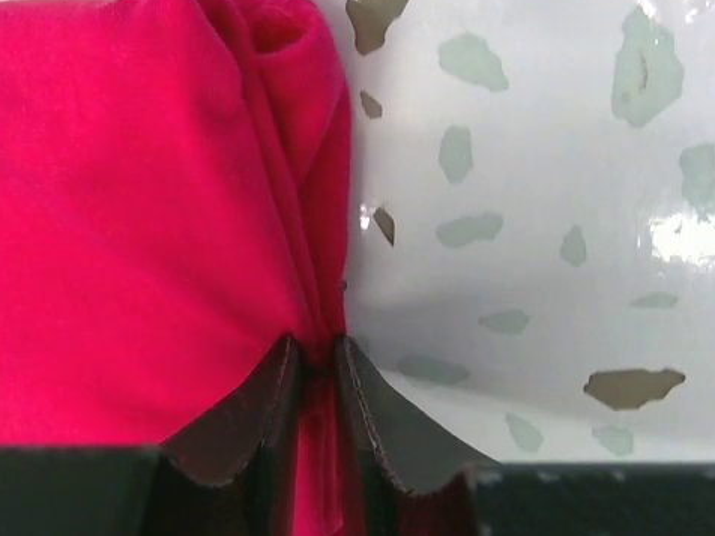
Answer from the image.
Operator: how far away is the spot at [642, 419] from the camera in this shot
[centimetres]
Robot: 14 centimetres
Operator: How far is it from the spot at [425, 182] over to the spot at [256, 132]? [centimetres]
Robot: 4 centimetres
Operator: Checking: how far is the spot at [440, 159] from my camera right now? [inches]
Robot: 5 inches
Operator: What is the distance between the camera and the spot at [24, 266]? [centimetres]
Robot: 17 centimetres
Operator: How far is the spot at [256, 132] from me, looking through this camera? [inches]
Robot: 5 inches
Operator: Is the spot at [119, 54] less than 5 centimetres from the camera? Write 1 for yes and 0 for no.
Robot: 0
